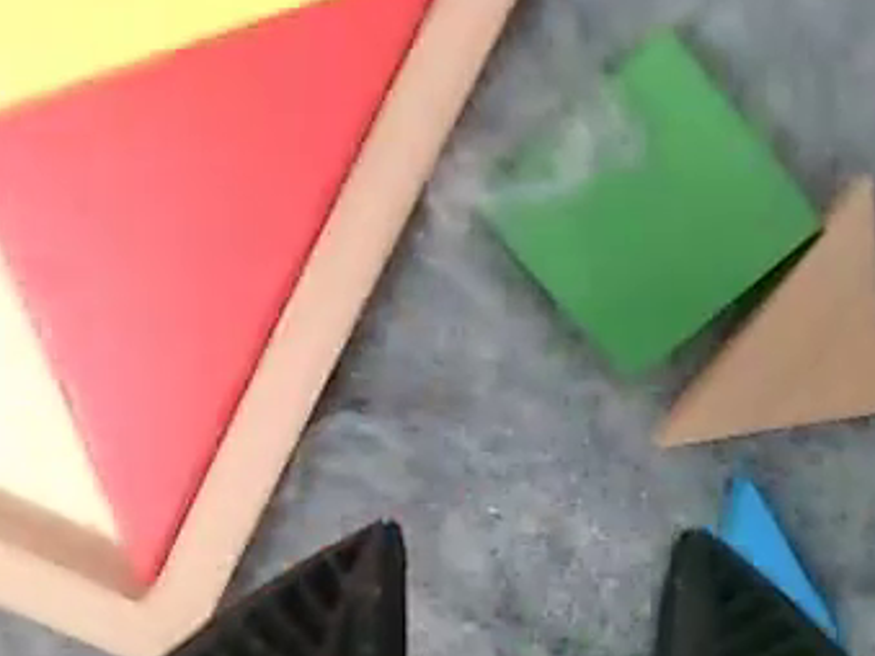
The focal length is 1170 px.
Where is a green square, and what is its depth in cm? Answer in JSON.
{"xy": [651, 205], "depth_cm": 16.4}
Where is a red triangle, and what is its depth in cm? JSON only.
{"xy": [158, 197], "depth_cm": 15.8}
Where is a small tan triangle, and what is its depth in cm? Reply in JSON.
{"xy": [806, 360], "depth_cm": 17.2}
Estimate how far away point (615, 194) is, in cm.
16.3
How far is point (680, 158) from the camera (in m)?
0.162
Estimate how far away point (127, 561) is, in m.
0.174
